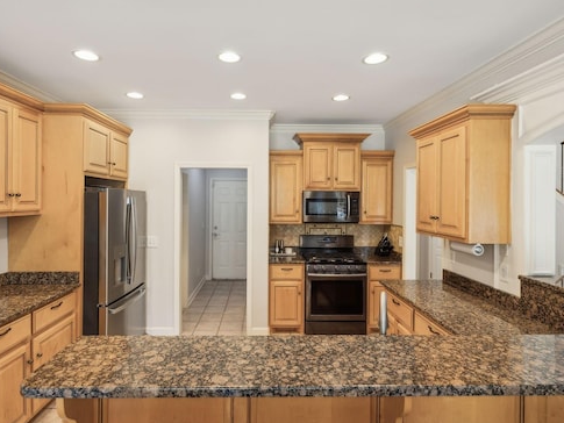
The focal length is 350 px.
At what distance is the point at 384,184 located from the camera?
4506 mm

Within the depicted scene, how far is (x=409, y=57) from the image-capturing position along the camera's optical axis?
244 centimetres

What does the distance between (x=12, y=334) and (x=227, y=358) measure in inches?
71.3

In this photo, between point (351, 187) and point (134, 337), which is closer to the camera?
point (134, 337)

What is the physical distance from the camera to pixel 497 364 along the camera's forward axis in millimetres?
1130

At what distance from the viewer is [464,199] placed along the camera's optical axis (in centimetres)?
239

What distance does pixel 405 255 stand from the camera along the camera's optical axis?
4166mm

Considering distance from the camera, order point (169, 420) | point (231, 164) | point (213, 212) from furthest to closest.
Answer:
point (213, 212) → point (231, 164) → point (169, 420)

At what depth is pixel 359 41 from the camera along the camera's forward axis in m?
2.17

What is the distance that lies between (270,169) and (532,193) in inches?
107

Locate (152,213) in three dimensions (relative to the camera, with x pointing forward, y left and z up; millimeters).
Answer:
(3915, 1490, -16)

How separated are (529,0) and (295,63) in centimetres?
137

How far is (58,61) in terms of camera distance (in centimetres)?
243

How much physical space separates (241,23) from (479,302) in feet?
7.98

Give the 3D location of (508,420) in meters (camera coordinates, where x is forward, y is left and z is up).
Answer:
(1.14, -0.71, -0.65)

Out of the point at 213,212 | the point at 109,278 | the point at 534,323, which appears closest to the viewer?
the point at 534,323

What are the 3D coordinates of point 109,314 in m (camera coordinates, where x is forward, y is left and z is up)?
(2.99, 1.51, -0.90)

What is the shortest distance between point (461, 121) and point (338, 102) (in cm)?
142

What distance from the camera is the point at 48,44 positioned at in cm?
217

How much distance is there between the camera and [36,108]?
107 inches

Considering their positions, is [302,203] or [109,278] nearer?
[109,278]

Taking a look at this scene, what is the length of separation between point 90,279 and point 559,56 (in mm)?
3610
